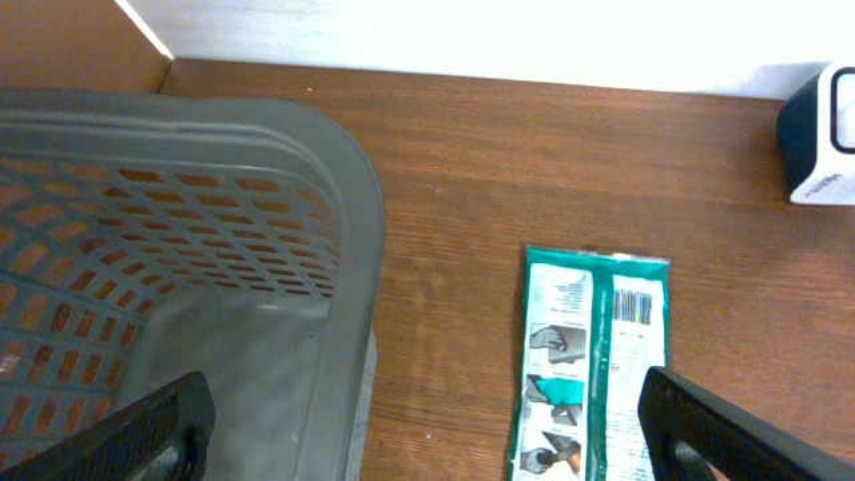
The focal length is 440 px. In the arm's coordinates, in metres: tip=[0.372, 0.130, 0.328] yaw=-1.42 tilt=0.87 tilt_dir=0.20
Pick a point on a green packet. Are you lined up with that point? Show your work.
Green packet: at (595, 301)
Going straight down, the gripper lands at: (451, 421)
Offset right in the picture: about 0.143 m
Offset up in the picture: about 0.109 m
Picture right, in the arm's axes = (cos(yaw), sin(yaw)) = (cos(-1.42), sin(-1.42)) = (0.150, -0.989)
Picture up, in the arm's axes = (-sin(yaw), cos(yaw)) = (0.989, 0.150)
Move = offset right * picture right + offset up * picture up = 0.143 * (0.150, -0.989) + 0.109 * (0.989, 0.150) = (0.129, -0.125) m
Goal = tip + move = (0.372, 0.130) + (0.129, -0.125) = (0.501, 0.005) m
Distance to move = sqrt(0.129^2 + (-0.125)^2) = 0.180 m
Lined up (within 0.02 m)? 0.180 >= 0.02, so no
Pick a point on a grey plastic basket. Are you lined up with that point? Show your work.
Grey plastic basket: at (191, 207)
Going straight down, the gripper lands at: (451, 421)
Offset right in the picture: about -0.154 m
Offset up in the picture: about 0.118 m
Picture right, in the arm's axes = (cos(yaw), sin(yaw)) = (cos(-1.42), sin(-1.42)) = (0.150, -0.989)
Picture up, in the arm's axes = (-sin(yaw), cos(yaw)) = (0.989, 0.150)
Move = offset right * picture right + offset up * picture up = -0.154 * (0.150, -0.989) + 0.118 * (0.989, 0.150) = (0.094, 0.170) m
Goal = tip + move = (0.372, 0.130) + (0.094, 0.170) = (0.466, 0.300) m
Distance to move = sqrt(0.094^2 + 0.170^2) = 0.194 m
Lined up (within 0.02 m)? 0.194 >= 0.02, so no
